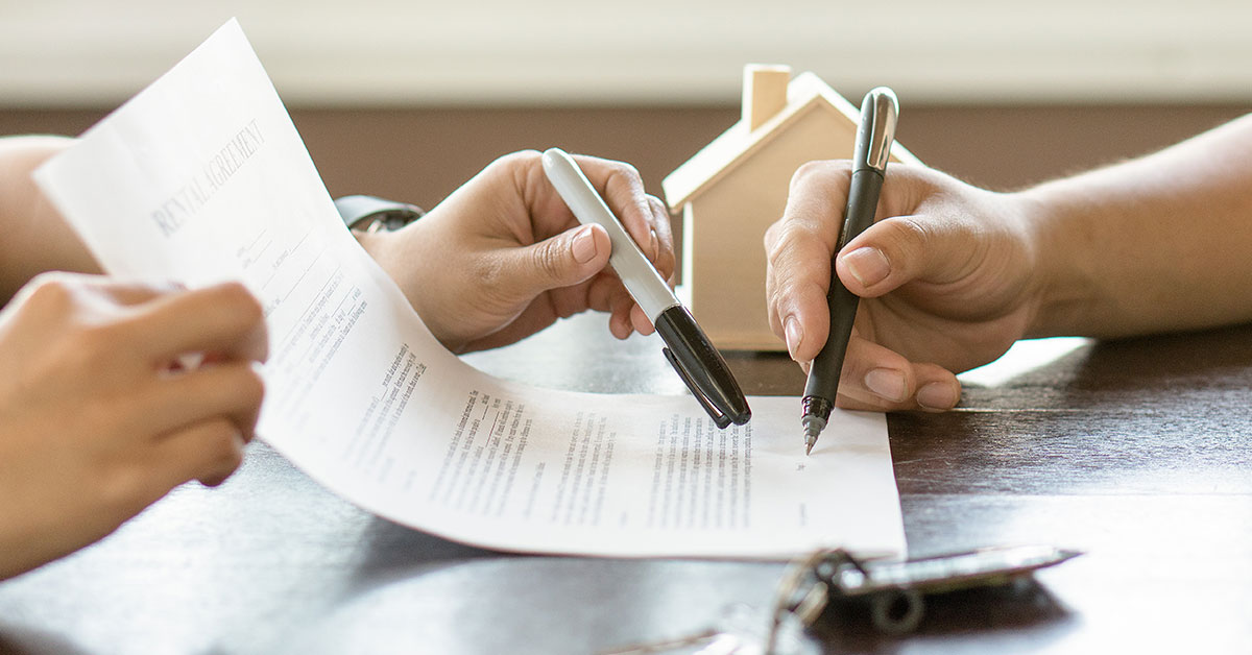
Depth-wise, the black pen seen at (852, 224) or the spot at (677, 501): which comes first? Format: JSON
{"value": "spot at (677, 501)"}

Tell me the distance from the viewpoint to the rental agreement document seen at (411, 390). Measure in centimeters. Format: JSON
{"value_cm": 56.6}

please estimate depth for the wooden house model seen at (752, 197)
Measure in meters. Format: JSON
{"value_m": 0.694}

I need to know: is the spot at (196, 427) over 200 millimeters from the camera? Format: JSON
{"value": true}

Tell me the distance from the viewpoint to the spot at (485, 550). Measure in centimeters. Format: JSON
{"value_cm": 49.0}

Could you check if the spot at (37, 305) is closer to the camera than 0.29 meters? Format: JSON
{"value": false}

